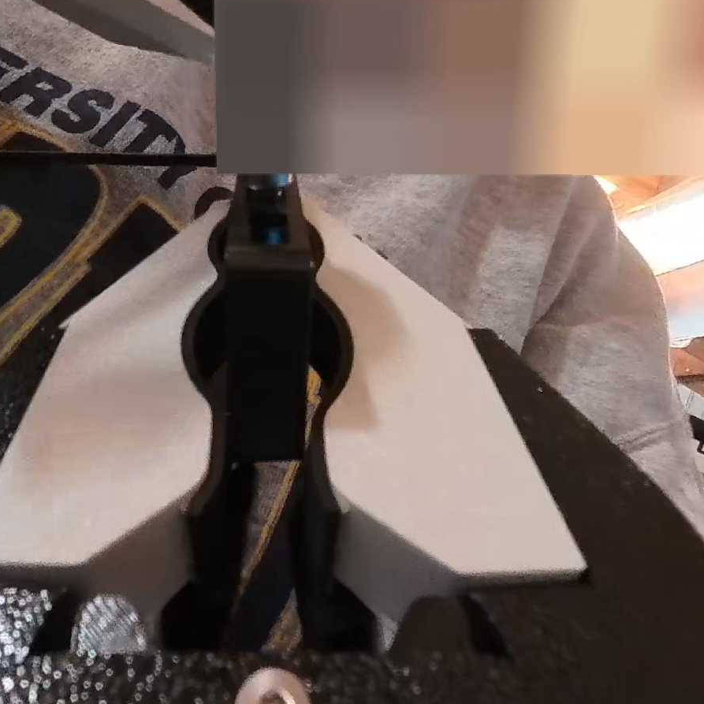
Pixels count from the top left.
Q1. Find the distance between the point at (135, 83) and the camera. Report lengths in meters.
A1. 0.206

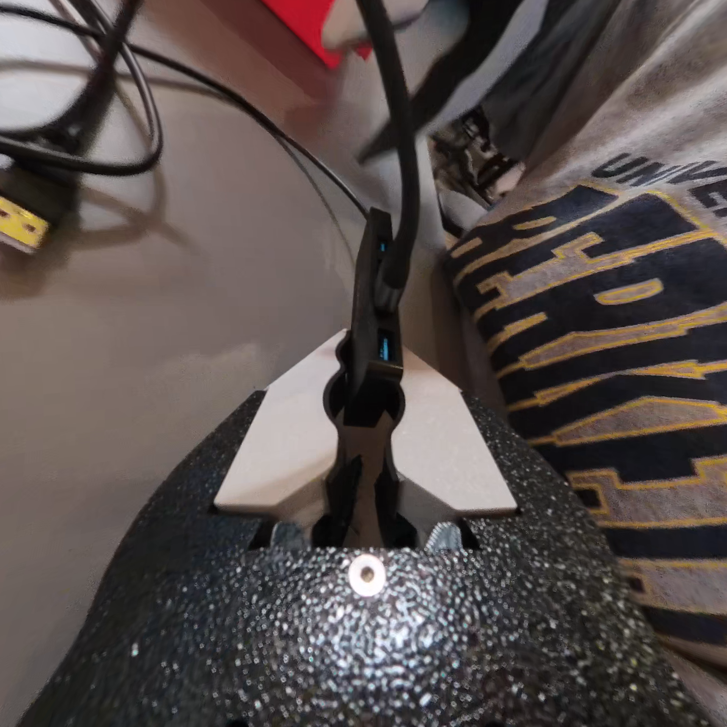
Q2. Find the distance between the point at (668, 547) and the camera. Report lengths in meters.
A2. 0.140

